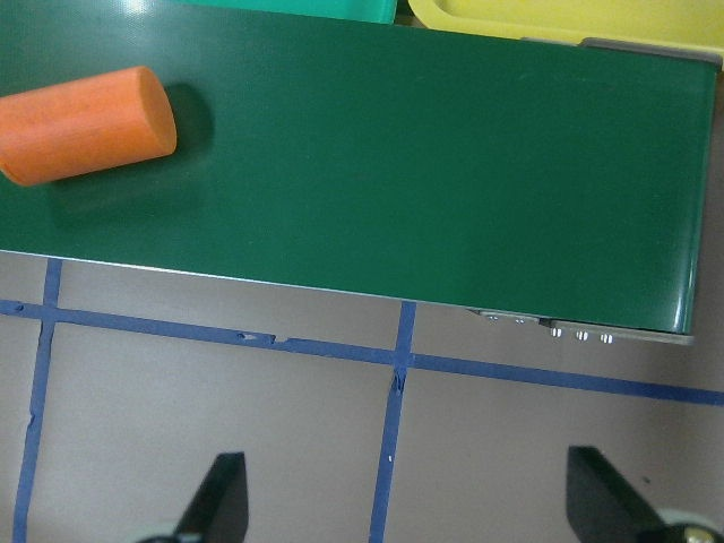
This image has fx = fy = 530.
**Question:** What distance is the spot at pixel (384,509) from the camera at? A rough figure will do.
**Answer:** 36 centimetres

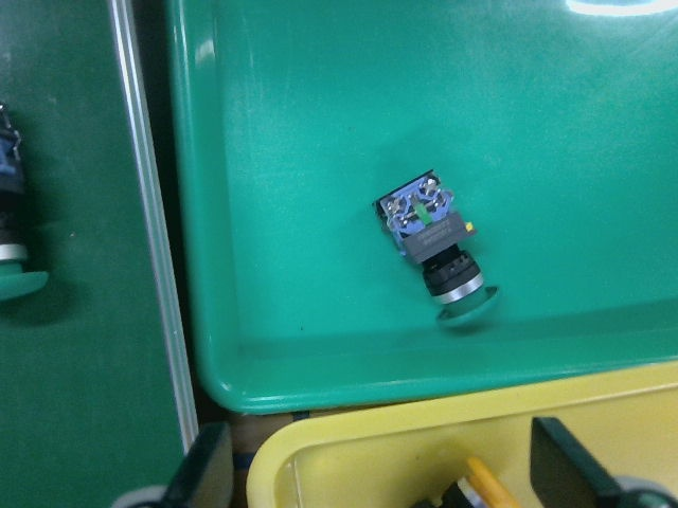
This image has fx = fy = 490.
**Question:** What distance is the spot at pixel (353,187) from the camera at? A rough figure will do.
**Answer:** 28 centimetres

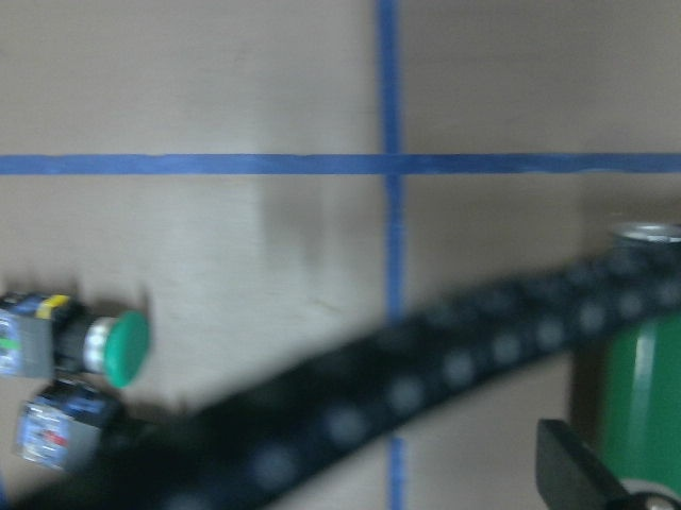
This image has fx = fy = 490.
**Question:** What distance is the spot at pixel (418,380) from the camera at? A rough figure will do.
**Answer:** 17 centimetres

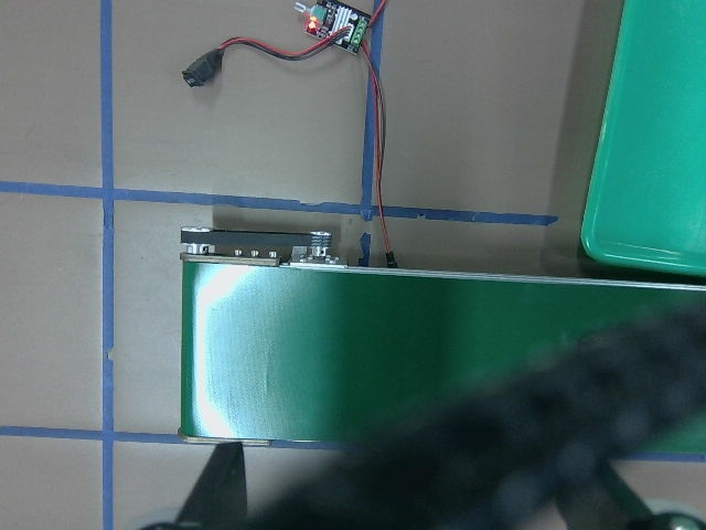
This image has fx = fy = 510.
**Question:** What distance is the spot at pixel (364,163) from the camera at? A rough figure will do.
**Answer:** 48 centimetres

